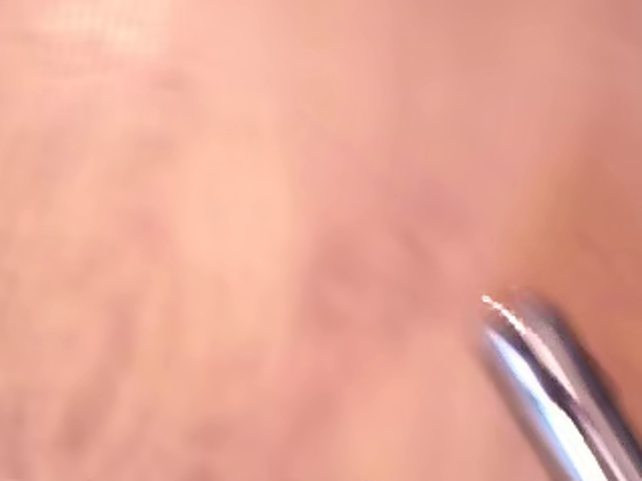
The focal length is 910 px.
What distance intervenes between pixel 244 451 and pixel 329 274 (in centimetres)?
3.8

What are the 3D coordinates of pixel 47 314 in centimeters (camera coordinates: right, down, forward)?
(-5.1, 1.4, 17.1)

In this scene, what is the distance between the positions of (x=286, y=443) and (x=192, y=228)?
4.5 centimetres

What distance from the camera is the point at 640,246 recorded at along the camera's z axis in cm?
18.5

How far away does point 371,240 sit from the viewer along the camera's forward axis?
0.588ft

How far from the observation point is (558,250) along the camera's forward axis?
18.3 cm

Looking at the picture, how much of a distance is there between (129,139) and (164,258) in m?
0.02

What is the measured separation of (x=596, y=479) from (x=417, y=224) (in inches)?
2.32

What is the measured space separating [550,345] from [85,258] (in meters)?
0.09

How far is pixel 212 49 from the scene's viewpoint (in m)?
0.18

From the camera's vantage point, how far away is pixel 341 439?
176 mm

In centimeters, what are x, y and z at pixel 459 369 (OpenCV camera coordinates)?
(2.7, 2.5, 17.9)

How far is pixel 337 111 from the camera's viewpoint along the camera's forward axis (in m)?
0.18

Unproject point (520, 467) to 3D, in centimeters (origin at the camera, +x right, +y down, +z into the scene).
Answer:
(4.0, 4.5, 18.0)

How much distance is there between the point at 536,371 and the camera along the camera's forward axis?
0.18 meters

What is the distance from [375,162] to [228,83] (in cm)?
3.2

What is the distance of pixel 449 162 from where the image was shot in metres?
0.18

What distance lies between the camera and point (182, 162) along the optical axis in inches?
6.93
